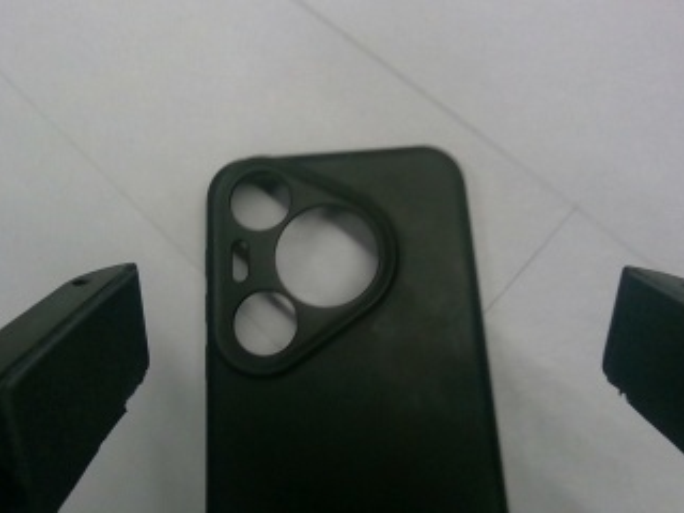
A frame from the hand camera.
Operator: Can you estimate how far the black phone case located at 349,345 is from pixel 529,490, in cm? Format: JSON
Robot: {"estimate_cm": 6.3}
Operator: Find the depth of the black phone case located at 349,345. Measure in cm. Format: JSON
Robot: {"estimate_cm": 13.0}
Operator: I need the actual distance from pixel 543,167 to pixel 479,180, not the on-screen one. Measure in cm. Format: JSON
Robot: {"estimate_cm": 2.1}
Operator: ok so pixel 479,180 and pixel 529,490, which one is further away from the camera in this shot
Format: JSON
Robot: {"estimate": "pixel 479,180"}
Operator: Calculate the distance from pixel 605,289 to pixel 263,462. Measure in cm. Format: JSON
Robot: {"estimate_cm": 11.0}
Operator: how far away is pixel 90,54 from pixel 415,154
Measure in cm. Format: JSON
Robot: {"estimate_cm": 12.4}
